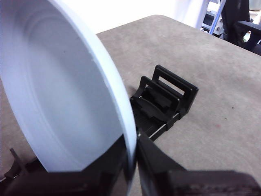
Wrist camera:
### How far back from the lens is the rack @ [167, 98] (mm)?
Approximately 400 millimetres.

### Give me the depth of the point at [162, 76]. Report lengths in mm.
Approximately 451 millimetres.

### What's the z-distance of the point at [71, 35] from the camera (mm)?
Approximately 132 millimetres.

